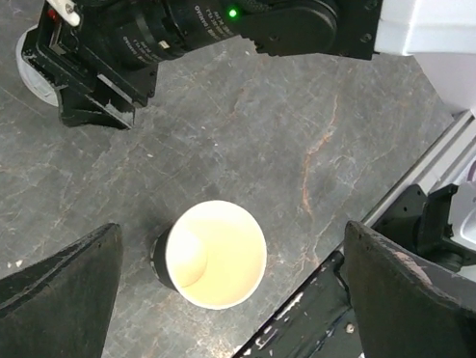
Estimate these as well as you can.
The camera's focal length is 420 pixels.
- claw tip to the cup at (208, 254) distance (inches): 11.7
